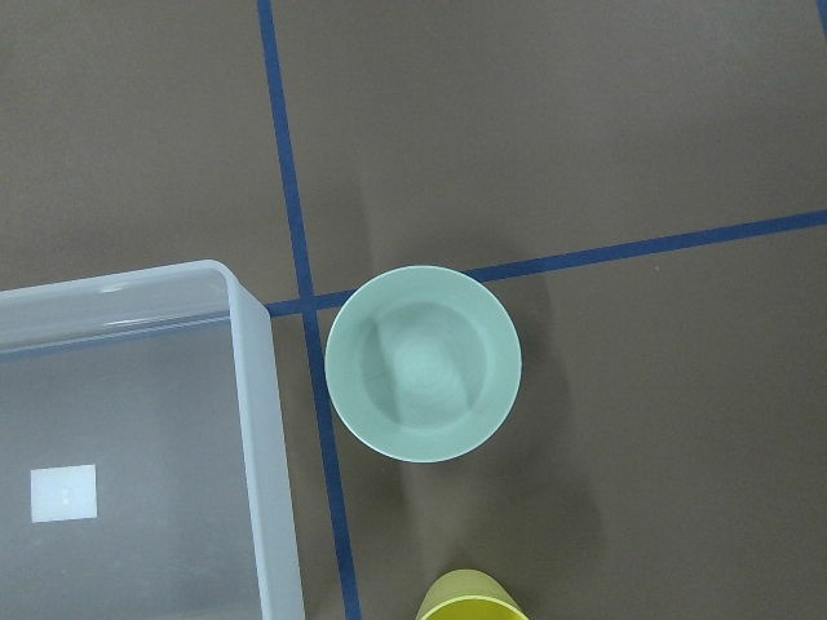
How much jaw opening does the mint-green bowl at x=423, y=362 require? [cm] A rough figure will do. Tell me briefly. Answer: Something like 12 centimetres.
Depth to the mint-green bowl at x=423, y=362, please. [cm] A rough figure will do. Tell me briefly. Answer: Looks like 41 centimetres.
